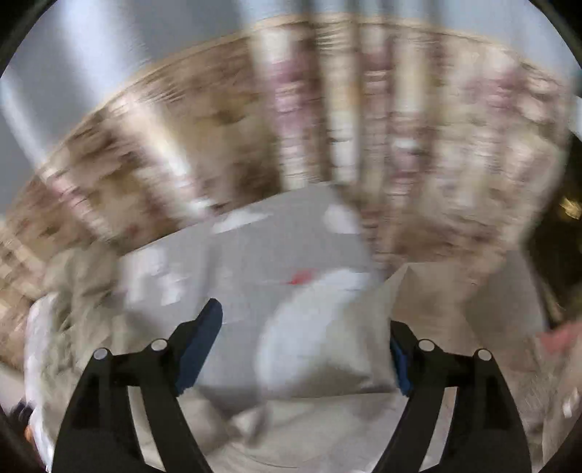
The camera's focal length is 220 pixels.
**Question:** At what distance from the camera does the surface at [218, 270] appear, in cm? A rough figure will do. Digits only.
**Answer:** 28

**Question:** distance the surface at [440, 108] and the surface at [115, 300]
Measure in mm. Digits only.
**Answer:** 713

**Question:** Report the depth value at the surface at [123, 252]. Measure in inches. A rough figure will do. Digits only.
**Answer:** 15

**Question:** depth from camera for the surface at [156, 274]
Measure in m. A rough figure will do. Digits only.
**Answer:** 0.30

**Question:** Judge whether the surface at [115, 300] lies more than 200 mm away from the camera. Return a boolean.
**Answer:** true

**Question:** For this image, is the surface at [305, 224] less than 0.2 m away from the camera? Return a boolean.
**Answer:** false

